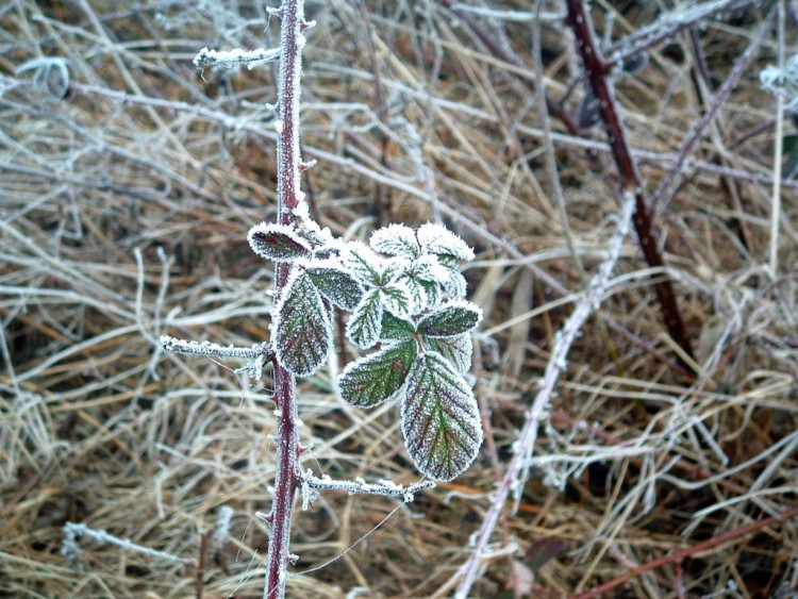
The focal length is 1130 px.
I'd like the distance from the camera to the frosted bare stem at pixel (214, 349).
396 millimeters
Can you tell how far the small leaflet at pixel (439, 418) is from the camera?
380 millimeters
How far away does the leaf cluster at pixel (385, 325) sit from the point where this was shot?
388 millimeters
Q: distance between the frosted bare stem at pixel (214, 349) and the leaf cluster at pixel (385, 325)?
61 millimeters
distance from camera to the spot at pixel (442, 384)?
382 millimeters
